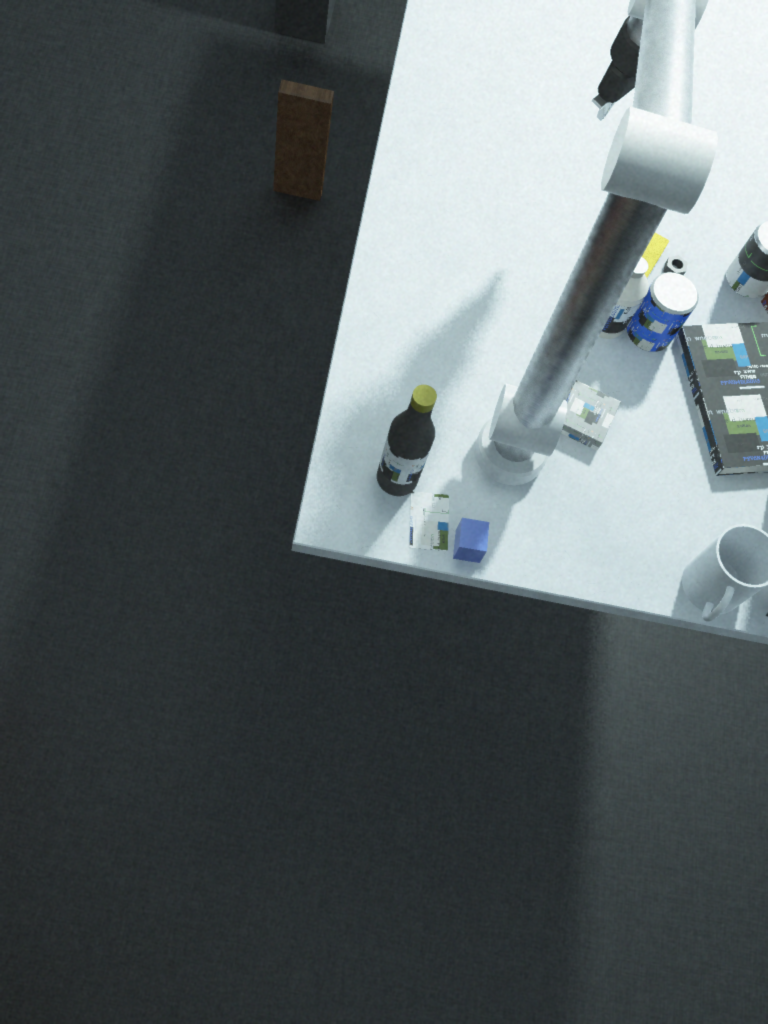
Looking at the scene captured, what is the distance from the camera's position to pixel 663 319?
60.17 inches

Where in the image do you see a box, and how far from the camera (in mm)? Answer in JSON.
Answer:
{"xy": [588, 415], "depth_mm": 1516}

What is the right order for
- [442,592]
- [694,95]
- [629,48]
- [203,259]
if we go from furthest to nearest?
1. [203,259]
2. [442,592]
3. [694,95]
4. [629,48]

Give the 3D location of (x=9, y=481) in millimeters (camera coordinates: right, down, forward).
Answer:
(-859, -70, 2372)

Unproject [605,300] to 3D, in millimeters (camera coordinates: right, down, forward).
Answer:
(244, -233, 1137)

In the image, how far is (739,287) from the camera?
5.453ft

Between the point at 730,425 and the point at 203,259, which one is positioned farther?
the point at 203,259

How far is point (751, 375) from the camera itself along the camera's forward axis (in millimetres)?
1583

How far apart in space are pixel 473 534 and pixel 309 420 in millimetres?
1212

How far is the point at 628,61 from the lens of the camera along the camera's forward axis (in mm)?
1387

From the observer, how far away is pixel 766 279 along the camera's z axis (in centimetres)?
162.8

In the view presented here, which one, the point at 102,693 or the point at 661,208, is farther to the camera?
the point at 102,693

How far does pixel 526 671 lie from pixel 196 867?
32.72 inches

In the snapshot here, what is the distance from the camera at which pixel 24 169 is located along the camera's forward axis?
2.73 m

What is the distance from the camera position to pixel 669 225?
5.634 feet

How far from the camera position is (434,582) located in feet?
7.91

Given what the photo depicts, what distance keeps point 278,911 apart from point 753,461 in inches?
50.69

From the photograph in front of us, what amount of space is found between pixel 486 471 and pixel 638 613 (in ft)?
0.95

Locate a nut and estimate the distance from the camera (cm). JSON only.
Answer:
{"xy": [677, 263], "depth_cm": 167.7}
